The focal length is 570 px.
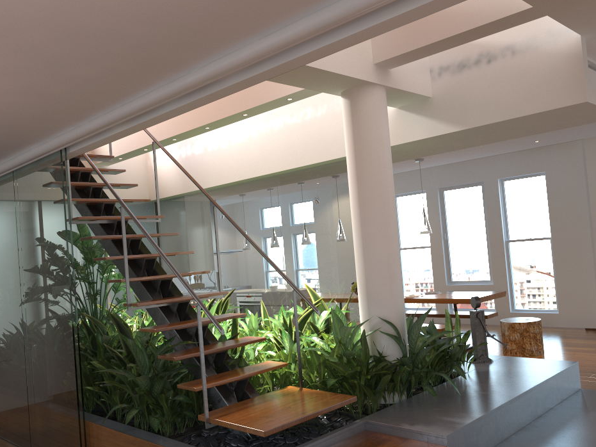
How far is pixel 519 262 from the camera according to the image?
8969mm

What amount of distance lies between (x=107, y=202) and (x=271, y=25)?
9.80ft

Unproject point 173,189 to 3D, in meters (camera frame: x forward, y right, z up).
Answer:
(7.10, -1.56, 0.43)

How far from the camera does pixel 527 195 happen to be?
351 inches

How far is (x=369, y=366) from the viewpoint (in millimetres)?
4003

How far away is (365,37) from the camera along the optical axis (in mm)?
2272

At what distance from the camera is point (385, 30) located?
221 centimetres

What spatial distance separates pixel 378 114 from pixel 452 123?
2.43ft

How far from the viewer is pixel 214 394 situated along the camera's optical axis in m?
3.62

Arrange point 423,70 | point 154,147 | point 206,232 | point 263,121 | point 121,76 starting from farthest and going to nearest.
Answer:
point 206,232, point 263,121, point 154,147, point 423,70, point 121,76

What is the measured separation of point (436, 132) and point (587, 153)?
4.63 m

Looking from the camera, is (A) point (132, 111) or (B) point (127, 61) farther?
(A) point (132, 111)

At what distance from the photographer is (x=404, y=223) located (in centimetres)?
1048

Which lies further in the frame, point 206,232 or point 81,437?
point 206,232

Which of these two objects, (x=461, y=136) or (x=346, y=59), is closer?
(x=346, y=59)

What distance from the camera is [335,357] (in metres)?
3.87

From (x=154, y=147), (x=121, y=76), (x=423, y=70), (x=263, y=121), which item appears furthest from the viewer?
(x=263, y=121)

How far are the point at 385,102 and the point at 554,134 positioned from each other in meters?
3.26

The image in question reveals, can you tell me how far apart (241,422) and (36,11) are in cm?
223

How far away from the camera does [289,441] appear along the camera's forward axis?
3.26m

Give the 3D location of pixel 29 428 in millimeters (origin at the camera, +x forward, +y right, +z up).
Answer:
(4511, -2163, -1645)

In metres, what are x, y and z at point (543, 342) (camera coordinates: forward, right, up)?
(6.76, 2.91, -1.42)

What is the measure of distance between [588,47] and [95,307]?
15.6 ft
